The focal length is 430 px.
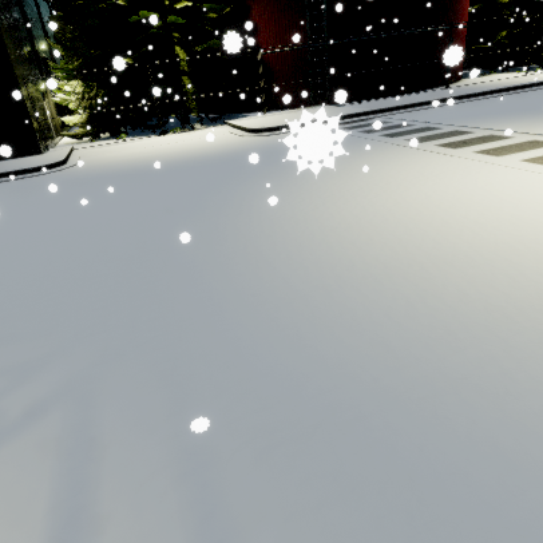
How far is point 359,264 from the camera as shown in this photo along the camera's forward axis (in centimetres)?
569

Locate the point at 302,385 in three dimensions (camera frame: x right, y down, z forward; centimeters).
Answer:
(26, 97, 359)

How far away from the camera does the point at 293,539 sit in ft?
7.80

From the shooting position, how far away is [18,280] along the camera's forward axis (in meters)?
6.38

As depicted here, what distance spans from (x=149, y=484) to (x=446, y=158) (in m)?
10.0

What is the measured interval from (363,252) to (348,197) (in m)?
2.76

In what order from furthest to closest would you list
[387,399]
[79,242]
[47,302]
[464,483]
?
[79,242] > [47,302] > [387,399] > [464,483]

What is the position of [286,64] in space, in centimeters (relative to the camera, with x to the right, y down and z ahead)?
(76, -1105, 2389)

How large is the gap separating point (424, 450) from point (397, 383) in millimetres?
698

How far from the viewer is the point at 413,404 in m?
3.29

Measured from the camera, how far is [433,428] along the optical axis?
10.0 feet

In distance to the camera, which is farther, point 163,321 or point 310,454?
point 163,321

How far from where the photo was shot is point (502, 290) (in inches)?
186

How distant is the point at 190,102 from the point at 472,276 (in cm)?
2052

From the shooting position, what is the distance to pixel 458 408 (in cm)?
321

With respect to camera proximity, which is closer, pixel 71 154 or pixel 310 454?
pixel 310 454

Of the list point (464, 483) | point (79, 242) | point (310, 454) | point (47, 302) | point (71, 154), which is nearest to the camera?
point (464, 483)

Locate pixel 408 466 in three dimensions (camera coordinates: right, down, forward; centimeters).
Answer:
(90, 129, 279)

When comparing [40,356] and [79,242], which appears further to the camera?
[79,242]

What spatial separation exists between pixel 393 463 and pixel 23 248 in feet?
24.8

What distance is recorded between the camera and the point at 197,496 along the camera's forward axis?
8.81ft

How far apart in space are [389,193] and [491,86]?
1931cm

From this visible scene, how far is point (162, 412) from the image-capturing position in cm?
344
